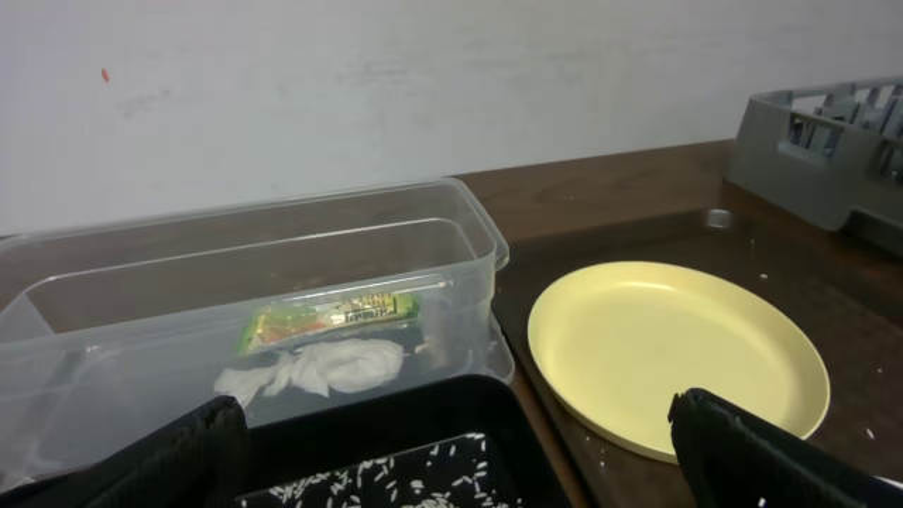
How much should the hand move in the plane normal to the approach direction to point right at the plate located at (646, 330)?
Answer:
right: 144 millimetres, then down: 130 millimetres
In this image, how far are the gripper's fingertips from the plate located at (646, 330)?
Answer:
288 millimetres
